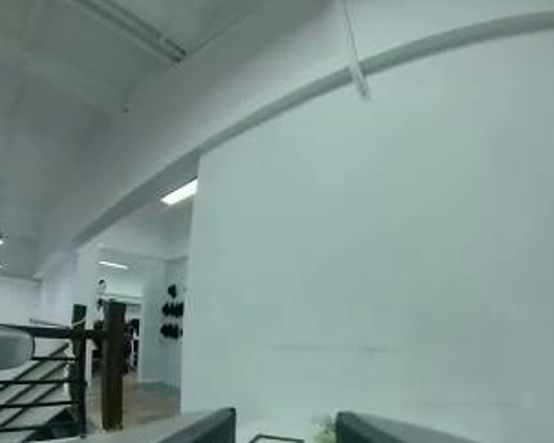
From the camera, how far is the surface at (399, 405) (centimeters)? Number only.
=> 62
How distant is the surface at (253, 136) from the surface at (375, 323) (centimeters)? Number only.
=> 109
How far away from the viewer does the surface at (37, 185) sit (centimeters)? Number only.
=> 449
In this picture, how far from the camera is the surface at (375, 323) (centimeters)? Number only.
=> 76
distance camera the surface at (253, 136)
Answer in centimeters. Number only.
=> 143
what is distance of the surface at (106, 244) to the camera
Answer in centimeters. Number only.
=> 424
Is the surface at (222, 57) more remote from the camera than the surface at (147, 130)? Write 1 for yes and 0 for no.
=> 0
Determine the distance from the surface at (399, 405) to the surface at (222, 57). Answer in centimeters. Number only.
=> 227
